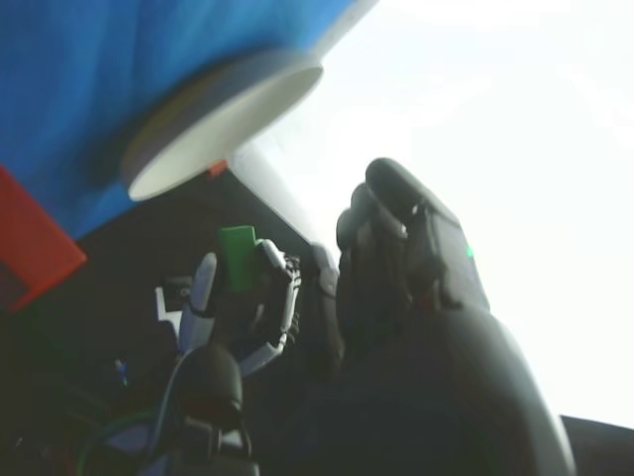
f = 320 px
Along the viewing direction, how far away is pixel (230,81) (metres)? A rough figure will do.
0.20 m

